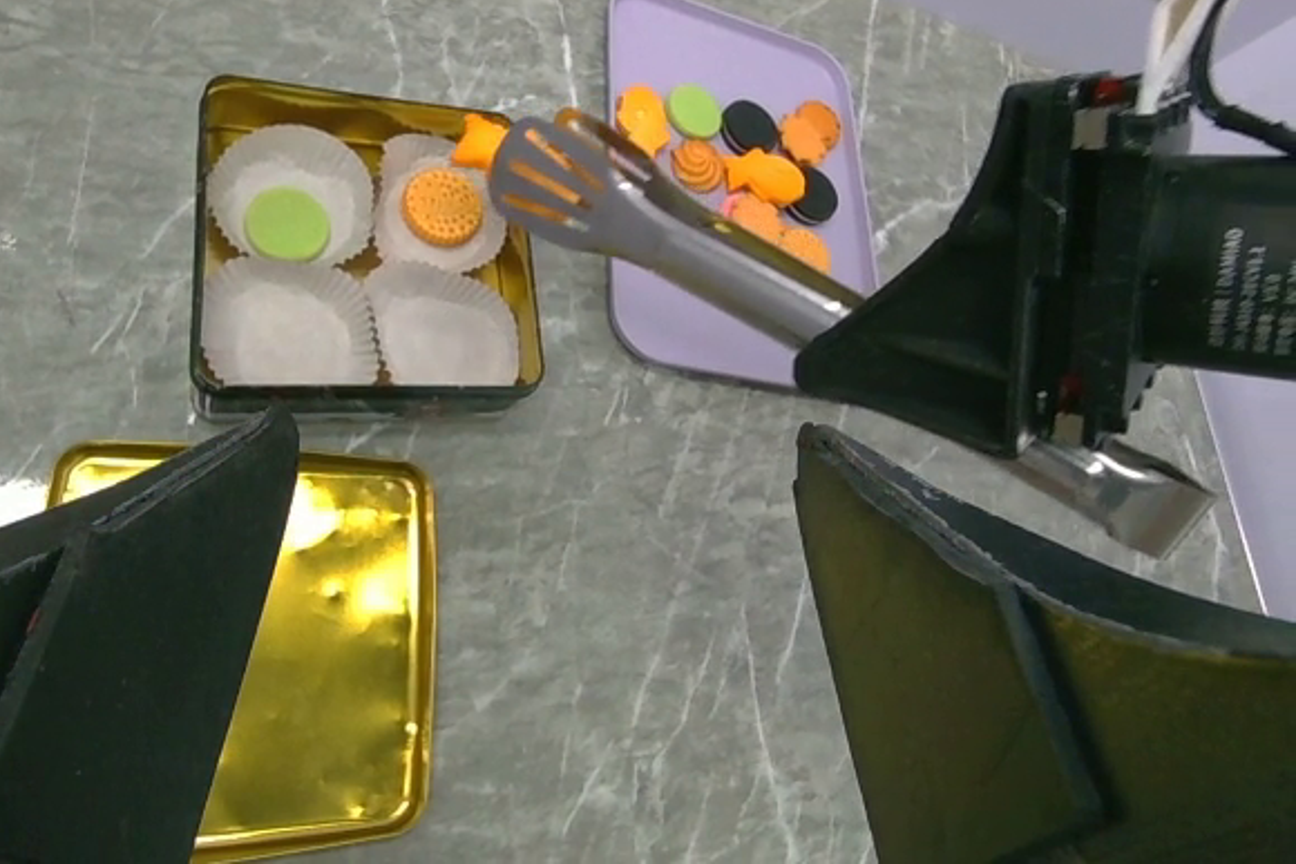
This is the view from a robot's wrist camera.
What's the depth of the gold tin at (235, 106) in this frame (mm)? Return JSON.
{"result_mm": 455}
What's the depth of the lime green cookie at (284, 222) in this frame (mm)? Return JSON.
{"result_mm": 469}
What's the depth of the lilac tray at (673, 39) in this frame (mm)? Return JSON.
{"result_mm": 668}
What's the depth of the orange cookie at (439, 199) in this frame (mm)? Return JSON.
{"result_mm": 512}
